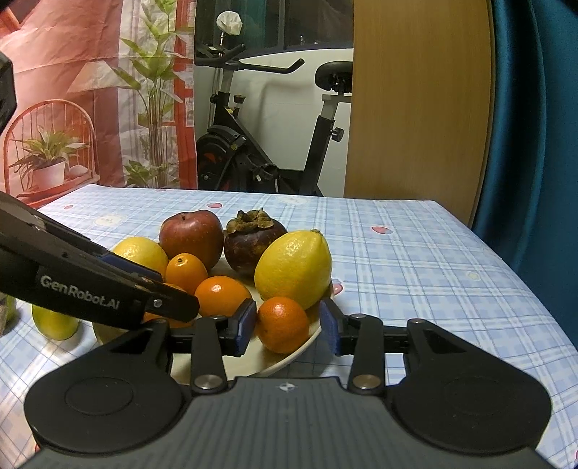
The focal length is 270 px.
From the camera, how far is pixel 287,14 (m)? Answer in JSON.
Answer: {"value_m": 1.158}
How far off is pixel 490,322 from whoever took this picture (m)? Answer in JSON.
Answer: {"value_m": 0.178}
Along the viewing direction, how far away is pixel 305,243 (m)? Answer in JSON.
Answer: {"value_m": 0.178}
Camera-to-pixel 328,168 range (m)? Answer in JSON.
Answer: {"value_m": 1.246}
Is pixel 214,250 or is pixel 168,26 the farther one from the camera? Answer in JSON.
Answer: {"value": "pixel 168,26"}
